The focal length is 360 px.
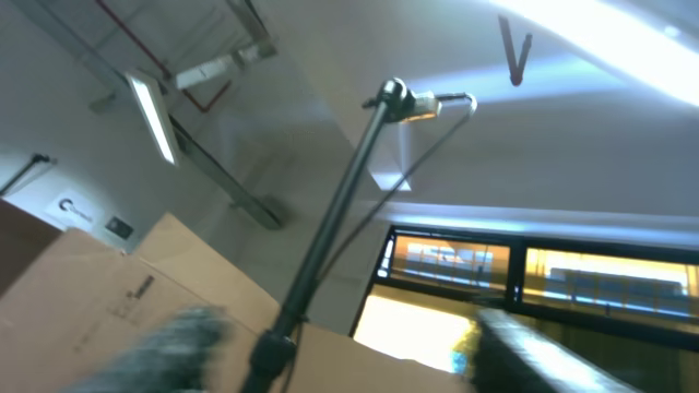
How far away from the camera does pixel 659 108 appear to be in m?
1.883

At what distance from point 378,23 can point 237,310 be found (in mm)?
1820

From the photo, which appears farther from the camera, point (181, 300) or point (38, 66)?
point (38, 66)

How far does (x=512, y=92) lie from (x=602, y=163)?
77.0cm

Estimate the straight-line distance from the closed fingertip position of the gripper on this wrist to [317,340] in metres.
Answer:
1.224

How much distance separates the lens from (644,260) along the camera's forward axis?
249.2 cm

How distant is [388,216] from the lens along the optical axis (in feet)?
12.191

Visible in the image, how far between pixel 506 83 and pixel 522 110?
0.248 meters

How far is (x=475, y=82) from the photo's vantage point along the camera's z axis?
7.272 feet

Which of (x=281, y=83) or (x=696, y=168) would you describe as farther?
(x=281, y=83)

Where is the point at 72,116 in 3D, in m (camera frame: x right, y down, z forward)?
(-2.642, -0.759, 3.386)

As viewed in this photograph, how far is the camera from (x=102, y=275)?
0.882 meters

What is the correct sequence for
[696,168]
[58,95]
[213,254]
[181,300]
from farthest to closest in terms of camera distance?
1. [58,95]
2. [696,168]
3. [213,254]
4. [181,300]

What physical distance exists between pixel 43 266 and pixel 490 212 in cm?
294.0

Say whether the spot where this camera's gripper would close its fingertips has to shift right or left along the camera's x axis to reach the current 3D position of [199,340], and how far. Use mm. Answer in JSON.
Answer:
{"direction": "left", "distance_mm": 37}

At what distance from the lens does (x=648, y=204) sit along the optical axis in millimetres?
2321

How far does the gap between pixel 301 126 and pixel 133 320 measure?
3164 mm

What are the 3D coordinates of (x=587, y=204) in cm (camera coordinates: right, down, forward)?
(175.2, 7.2, 255.8)

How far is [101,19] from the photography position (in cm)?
313.8

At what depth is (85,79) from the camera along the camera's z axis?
3442 mm

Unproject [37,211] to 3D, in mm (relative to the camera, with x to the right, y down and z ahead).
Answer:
(-2886, 154, 3280)

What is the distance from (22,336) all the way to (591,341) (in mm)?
2912

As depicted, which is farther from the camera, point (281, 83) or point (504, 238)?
point (281, 83)

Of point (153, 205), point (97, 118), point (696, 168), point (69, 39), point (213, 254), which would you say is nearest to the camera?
point (213, 254)

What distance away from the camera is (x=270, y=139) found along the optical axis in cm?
443.5

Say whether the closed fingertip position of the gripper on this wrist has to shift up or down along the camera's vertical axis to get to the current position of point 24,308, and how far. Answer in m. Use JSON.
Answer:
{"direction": "down", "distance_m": 0.215}

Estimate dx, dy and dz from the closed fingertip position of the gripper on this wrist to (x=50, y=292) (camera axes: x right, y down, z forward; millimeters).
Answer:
(-679, 189, 711)
